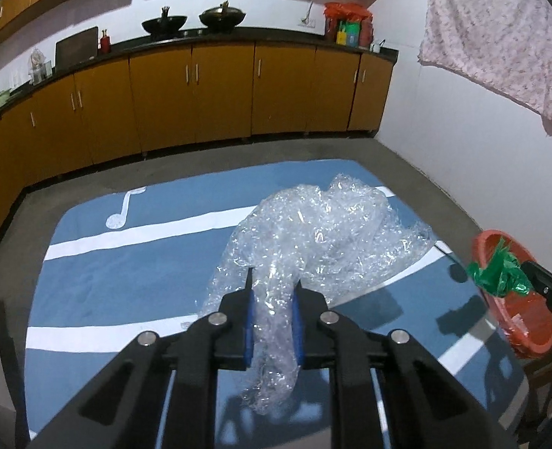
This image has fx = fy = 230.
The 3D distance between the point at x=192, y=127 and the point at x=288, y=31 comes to 1.199 m.
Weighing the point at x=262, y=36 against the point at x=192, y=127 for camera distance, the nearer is the point at x=262, y=36.
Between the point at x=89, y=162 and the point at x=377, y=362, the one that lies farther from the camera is the point at x=89, y=162.
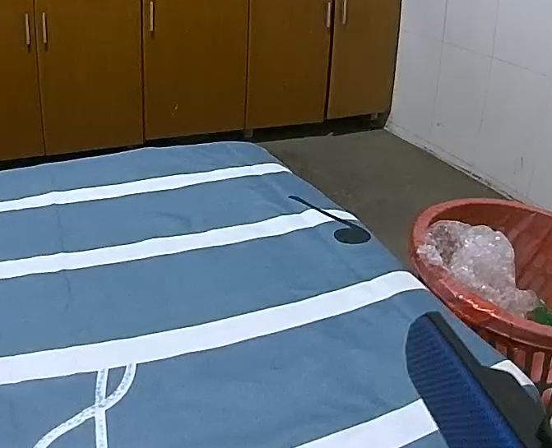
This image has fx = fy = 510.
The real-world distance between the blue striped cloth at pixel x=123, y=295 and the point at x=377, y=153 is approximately 1.852 m.
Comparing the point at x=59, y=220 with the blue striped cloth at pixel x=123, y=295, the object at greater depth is the point at x=59, y=220.
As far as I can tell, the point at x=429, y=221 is 0.541 m from the camera.
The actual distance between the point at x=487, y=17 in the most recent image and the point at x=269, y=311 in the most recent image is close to 1.748 m.
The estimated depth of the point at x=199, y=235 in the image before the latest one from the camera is 0.257 m.
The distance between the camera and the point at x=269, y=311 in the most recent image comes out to 0.393 m.
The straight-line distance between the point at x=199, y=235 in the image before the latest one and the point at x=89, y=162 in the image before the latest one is 1.542 m.
